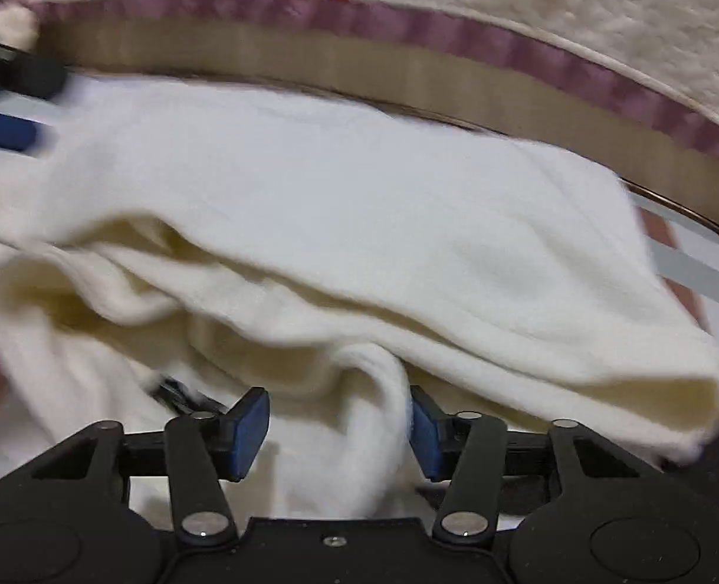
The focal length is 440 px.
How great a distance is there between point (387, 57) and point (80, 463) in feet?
1.50

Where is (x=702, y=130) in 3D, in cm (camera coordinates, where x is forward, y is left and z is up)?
(32.7, -35.5, 16.7)

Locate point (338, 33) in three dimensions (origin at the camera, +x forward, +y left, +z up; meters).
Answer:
(0.394, 0.020, 0.265)

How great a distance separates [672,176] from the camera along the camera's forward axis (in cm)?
37.2

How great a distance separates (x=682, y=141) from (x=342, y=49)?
369mm

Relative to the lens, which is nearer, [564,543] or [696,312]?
[564,543]

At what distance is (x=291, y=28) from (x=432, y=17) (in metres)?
0.15

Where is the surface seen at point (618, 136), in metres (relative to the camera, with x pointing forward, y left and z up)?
(0.373, -0.266, 0.159)

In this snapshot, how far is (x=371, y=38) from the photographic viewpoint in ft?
1.32

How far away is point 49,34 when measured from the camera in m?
0.47

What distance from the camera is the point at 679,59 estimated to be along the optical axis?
29.7cm

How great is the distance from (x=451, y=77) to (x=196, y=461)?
1.471 ft

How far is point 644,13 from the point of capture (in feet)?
0.94

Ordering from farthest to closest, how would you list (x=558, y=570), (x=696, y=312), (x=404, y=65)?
(x=404, y=65), (x=696, y=312), (x=558, y=570)

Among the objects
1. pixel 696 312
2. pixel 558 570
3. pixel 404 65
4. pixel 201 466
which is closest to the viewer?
pixel 558 570

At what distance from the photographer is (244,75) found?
0.45 meters

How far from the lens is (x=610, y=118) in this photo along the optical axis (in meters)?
0.36

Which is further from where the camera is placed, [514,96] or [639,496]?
[514,96]

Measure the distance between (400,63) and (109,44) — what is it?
0.41 m

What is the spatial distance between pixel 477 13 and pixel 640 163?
0.23 m

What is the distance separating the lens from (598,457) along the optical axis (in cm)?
7.6

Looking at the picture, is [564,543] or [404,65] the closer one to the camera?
[564,543]

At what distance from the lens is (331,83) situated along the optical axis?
432 mm
